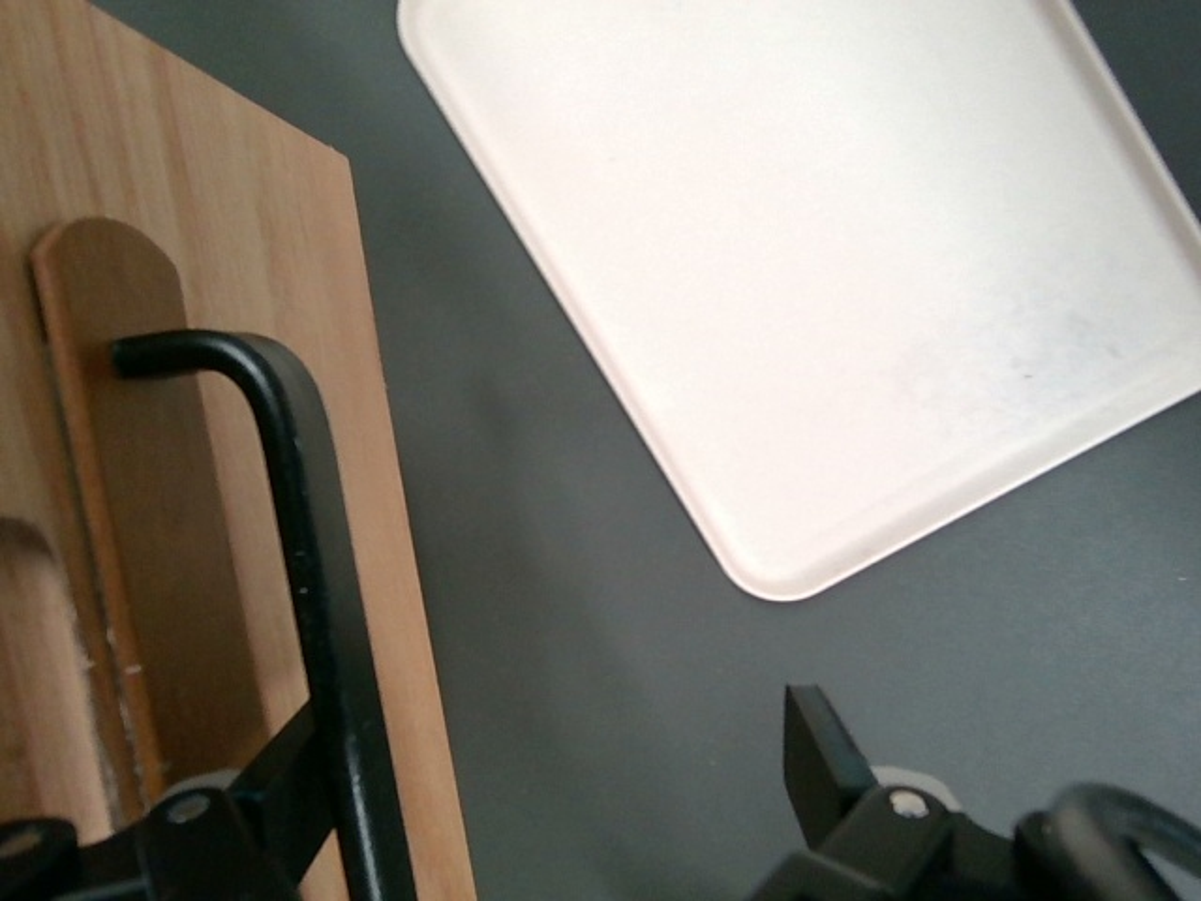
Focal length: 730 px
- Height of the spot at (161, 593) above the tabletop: 26.6 cm
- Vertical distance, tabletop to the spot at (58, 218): 25.7 cm
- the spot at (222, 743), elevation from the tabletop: 26.2 cm
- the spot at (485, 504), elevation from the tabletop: 0.0 cm
